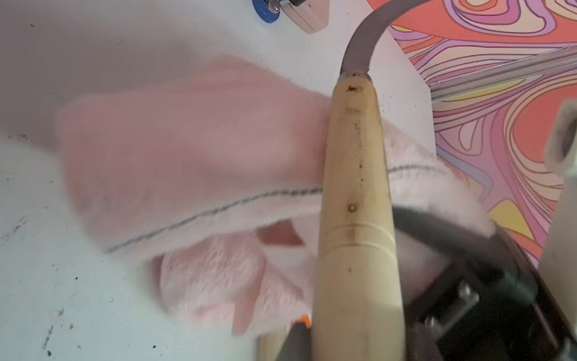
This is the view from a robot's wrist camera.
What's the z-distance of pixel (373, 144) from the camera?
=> 14.2 centimetres
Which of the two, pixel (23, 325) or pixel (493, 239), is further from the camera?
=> pixel (23, 325)
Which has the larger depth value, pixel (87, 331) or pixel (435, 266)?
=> pixel (87, 331)
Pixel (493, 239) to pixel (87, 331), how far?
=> 22.0 centimetres
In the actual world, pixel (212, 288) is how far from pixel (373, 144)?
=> 14.5 centimetres
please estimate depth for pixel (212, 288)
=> 24.3 centimetres
